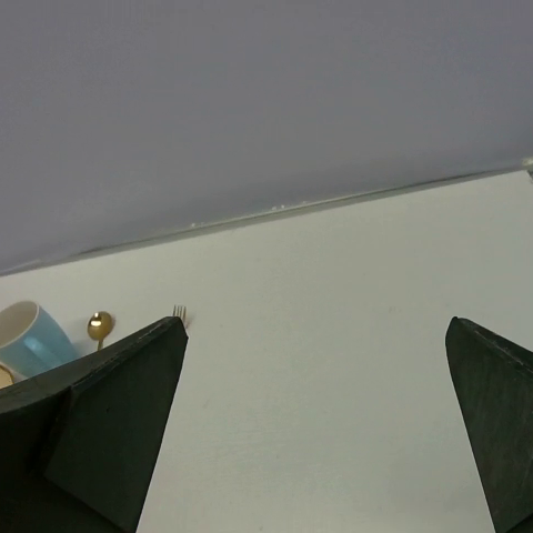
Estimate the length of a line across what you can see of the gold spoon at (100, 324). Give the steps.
True size ≈ 4.3 cm
Edge pixels: (92, 339), (107, 313)
Size in the image = √((107 - 92)² + (339 - 313)²) = 30 px
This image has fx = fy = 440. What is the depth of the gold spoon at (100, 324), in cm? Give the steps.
Depth = focal length × true size / size in the image = 440 × 4.3 / 30 = 63.1 cm
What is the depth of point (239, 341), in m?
0.578
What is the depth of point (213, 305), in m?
0.638
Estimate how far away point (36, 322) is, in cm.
55.4
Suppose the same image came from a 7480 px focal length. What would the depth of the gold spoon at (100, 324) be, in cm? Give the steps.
Depth = focal length × true size / size in the image = 7480 × 4.3 / 30 = 1072.1 cm
